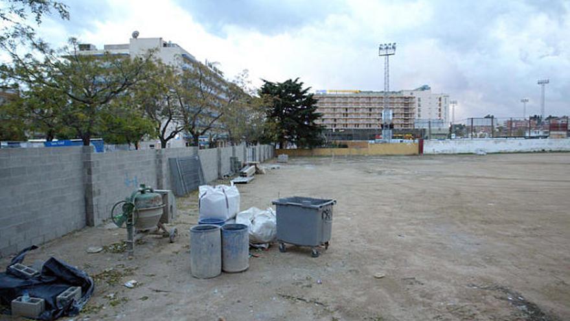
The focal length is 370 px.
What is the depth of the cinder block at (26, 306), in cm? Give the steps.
Opposite edges: (11, 304), (44, 309)
True size ~ 35.5 cm
Size in the image = sqrt((44 - 11)**2 + (309 - 304)**2) = 33 px
Distance = focal length * true size / size in the image = 370 * 35.5 / 33 = 398.0 cm
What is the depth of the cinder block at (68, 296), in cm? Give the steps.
Opposite edges: (56, 299), (82, 291)
True size ~ 29.8 cm
Size in the image = sqrt((82 - 56)**2 + (299 - 291)**2) = 27 px
Distance = focal length * true size / size in the image = 370 * 29.8 / 27 = 408.4 cm
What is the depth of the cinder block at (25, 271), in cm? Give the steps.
Opposite edges: (9, 265), (36, 276)
True size ~ 34.5 cm
Size in the image = sqrt((36 - 9)**2 + (276 - 265)**2) = 29 px
Distance = focal length * true size / size in the image = 370 * 34.5 / 29 = 440.2 cm
